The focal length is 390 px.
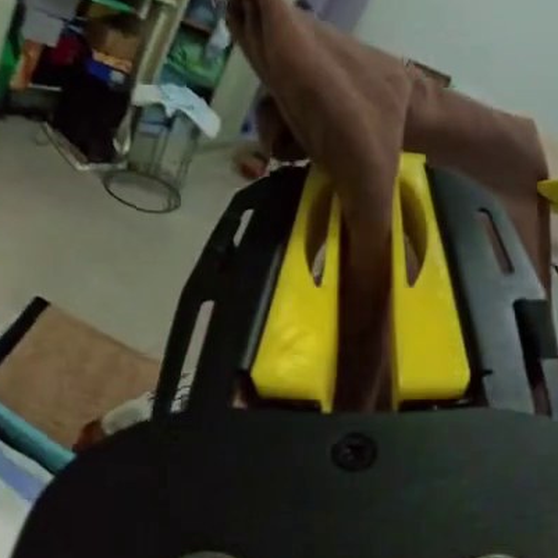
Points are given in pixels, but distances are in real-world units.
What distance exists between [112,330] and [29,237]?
0.699 metres

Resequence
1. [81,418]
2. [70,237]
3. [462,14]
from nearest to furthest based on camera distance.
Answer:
[81,418]
[70,237]
[462,14]

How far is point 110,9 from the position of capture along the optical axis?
223.1cm

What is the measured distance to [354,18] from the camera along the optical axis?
10.308ft

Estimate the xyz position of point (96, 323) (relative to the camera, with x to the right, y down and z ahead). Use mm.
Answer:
(-771, 226, 1645)

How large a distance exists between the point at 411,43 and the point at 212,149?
214.6cm

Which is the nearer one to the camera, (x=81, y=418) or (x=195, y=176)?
(x=81, y=418)

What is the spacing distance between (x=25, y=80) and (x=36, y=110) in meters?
0.466

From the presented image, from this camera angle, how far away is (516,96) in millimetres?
2704

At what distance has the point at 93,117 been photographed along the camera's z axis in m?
2.430

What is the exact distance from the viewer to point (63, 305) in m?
1.628

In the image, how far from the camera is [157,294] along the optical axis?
195.2 cm

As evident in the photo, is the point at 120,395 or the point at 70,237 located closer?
the point at 120,395

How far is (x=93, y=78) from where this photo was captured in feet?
7.699

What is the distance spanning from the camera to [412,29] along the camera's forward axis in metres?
2.973

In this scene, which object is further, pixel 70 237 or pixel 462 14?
pixel 462 14

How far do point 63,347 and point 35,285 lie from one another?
0.415 meters

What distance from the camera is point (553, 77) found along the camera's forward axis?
2.487 meters

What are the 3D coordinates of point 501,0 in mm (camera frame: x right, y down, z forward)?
(1973, -2402, 2475)

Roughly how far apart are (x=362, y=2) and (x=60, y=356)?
3726 millimetres

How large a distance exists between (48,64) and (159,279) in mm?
1759

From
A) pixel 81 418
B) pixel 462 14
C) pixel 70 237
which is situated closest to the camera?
pixel 81 418

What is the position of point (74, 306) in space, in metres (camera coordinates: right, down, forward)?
(-0.884, 0.169, 1.653)
